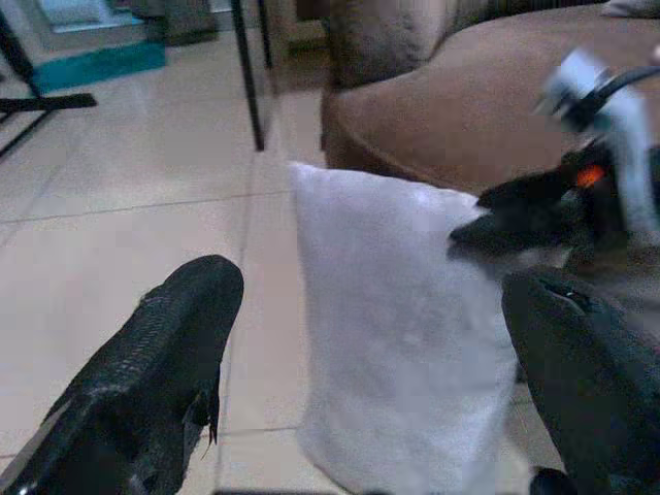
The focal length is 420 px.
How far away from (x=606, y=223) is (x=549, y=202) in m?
0.034

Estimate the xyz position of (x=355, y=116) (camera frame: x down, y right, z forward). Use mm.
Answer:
(-160, 24, 517)

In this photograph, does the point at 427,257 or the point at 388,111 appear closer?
the point at 427,257

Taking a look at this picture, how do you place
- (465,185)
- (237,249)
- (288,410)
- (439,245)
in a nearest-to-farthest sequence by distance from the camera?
(439,245) < (465,185) < (288,410) < (237,249)

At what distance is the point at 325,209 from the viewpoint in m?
0.413

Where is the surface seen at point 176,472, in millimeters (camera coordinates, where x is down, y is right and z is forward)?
(38, -27, 71)

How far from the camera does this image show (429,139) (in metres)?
0.444

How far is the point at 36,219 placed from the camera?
988 mm

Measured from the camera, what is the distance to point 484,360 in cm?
35.8

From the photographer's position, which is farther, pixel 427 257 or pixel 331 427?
pixel 331 427

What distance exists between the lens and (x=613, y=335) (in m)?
0.068

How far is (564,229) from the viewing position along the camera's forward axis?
26.5 cm

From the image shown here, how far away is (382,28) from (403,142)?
0.463ft

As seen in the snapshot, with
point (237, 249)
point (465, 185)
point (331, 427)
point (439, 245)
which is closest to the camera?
point (439, 245)

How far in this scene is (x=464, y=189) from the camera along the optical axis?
1.342 ft

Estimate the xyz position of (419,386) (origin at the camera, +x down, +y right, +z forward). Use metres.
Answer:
(0.133, 0.080, 0.403)

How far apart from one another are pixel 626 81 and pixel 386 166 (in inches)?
10.77

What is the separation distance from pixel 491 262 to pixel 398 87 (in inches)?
11.12

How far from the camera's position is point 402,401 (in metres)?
0.422

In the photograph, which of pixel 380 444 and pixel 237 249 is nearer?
pixel 380 444

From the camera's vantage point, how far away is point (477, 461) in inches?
16.37

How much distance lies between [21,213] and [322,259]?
0.948 meters

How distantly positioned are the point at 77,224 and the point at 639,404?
1103 millimetres
